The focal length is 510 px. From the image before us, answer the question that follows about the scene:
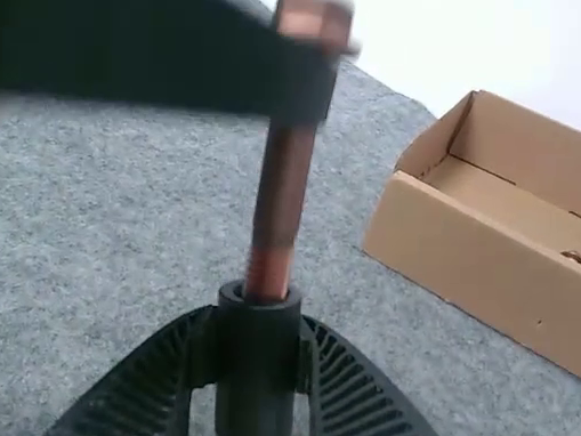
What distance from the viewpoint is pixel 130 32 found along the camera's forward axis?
0.061m

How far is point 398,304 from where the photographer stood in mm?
325

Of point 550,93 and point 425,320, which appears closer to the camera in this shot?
point 425,320

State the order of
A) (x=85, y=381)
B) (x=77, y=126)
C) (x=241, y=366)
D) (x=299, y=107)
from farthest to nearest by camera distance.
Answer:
(x=77, y=126) > (x=85, y=381) > (x=241, y=366) > (x=299, y=107)

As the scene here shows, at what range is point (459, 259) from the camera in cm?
31.7

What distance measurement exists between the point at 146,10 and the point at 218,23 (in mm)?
13

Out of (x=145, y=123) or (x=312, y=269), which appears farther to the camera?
(x=145, y=123)

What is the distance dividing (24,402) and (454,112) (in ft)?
1.168

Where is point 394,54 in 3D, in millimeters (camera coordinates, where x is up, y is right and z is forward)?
(175, 111, 556)

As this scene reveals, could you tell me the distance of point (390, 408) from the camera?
92mm

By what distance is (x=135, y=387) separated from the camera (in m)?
0.095

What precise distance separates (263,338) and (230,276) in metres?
0.197

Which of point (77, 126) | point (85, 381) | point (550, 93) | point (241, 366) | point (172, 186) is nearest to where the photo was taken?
point (241, 366)

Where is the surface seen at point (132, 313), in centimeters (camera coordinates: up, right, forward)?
(-5.1, -8.5, 27.6)

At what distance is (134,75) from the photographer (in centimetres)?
6.3

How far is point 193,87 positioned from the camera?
0.236 feet

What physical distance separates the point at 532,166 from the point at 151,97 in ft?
1.457

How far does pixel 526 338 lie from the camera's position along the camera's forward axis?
316 mm

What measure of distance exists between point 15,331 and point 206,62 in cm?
23.3

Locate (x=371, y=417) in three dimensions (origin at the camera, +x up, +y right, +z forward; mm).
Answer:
(-35, 14, 91)

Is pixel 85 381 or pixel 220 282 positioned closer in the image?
pixel 85 381

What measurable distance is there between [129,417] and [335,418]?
36 mm

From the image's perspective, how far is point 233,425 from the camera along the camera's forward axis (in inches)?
4.91
